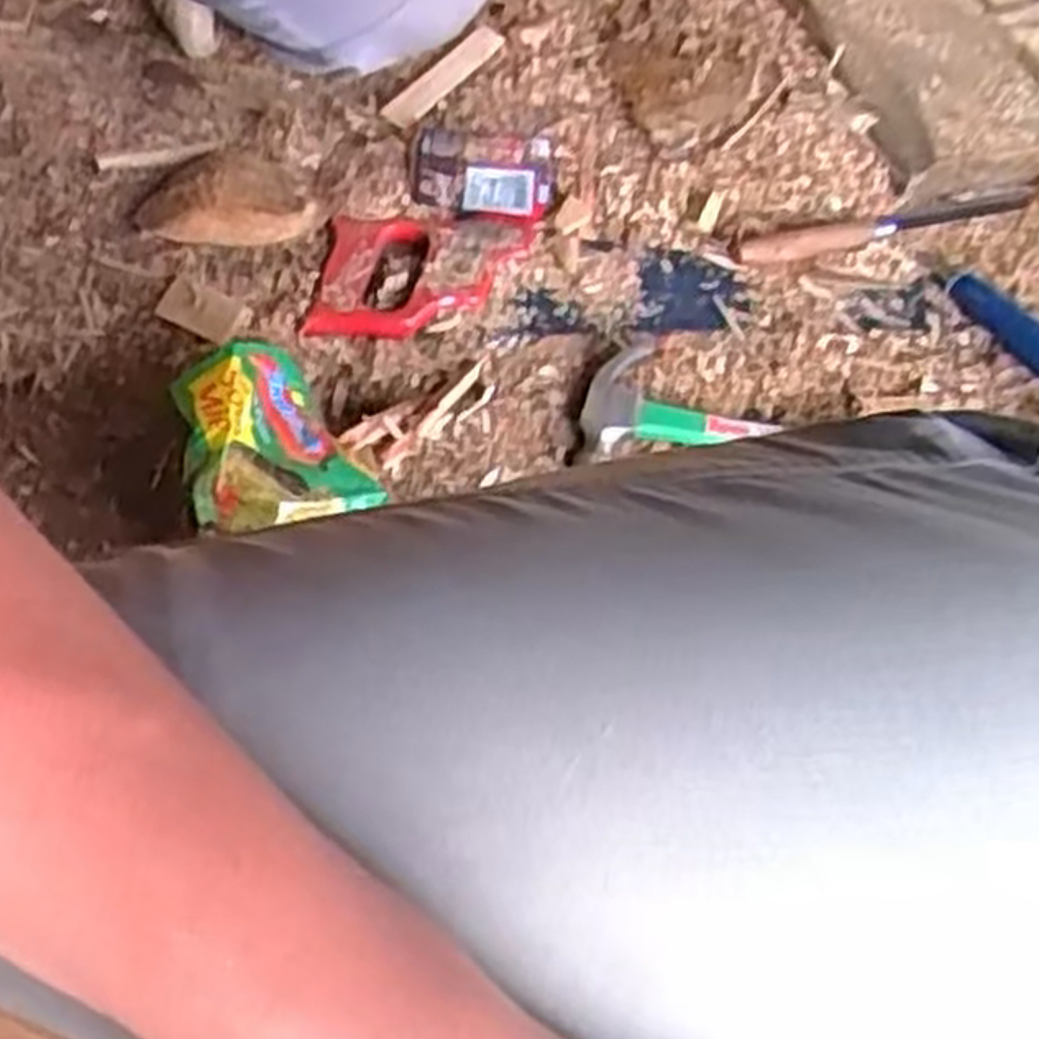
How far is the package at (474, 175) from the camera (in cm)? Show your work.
Edges: (409, 167), (556, 184)
Physical span ≈ 10.0 cm
Apparent span = sqrt((556 - 409)^2 + (184 - 167)^2) = 148 px
Focal length ≈ 1260 px
Depth = focal length * physical span / apparent span = 1260 * 10.0 / 148 = 85.1 cm
